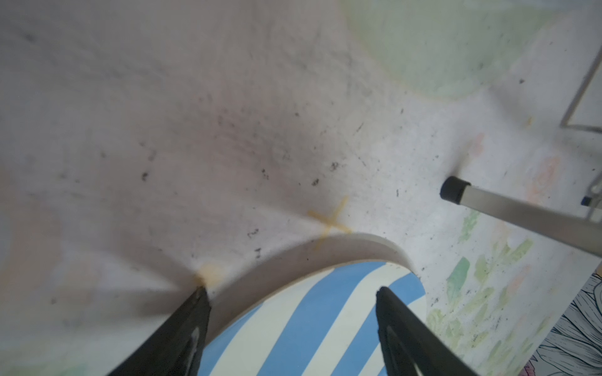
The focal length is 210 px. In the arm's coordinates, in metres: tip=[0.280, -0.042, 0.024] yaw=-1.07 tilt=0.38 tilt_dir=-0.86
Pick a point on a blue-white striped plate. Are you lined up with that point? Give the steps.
Blue-white striped plate: at (310, 332)
Where the gripper would land: (281, 271)
Gap right in the picture ~ 0.015 m
Gap up in the picture ~ -0.046 m
Picture right, in the arm's axes = (cos(yaw), sin(yaw)) = (cos(-1.07), sin(-1.07)) = (0.480, -0.877)
Picture up, in the arm's axes = (-sin(yaw), cos(yaw)) = (0.877, 0.480)
Move = gap right * picture right + gap up * picture up = 0.015 * (0.480, -0.877) + (-0.046) * (0.877, 0.480) = (-0.033, -0.035) m
Target = tip + move = (0.280, -0.042) + (-0.033, -0.035) = (0.247, -0.077) m
Distance to move = sqrt((-0.033)**2 + (-0.035)**2) = 0.048 m
Lined up (within 0.02 m)? 0.048 >= 0.02, so no
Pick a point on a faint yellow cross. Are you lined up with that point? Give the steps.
Faint yellow cross: at (329, 221)
Where the gripper would land: (281, 271)
Gap right in the picture ~ 0.028 m
Gap up in the picture ~ 0.021 m
Picture right, in the arm's axes = (cos(yaw), sin(yaw)) = (cos(-1.07), sin(-1.07)) = (0.480, -0.877)
Picture up, in the arm's axes = (-sin(yaw), cos(yaw)) = (0.877, 0.480)
Move = gap right * picture right + gap up * picture up = 0.028 * (0.480, -0.877) + 0.021 * (0.877, 0.480) = (0.032, -0.014) m
Target = tip + move = (0.280, -0.042) + (0.032, -0.014) = (0.312, -0.056) m
Distance to move = sqrt(0.032**2 + (-0.014)**2) = 0.035 m
Lined up (within 0.02 m)? 0.035 >= 0.02, so no
